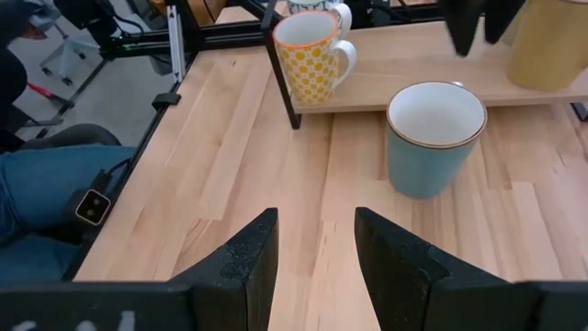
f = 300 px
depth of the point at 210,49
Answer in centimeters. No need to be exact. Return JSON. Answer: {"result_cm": 69}
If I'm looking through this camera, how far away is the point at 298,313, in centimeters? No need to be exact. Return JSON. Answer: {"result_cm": 33}
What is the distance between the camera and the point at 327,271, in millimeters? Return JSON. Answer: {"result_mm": 353}
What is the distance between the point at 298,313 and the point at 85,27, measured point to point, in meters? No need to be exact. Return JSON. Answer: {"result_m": 0.78}
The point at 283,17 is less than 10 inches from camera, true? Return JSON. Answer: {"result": false}
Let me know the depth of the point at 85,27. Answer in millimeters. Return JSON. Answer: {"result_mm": 693}
